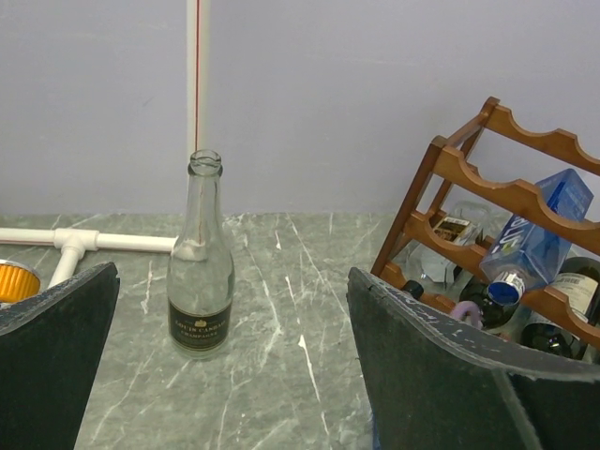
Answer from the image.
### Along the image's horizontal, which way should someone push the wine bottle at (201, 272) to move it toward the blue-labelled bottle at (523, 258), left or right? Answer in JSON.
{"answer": "right"}

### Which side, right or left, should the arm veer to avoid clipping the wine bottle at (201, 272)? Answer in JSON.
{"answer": "right"}

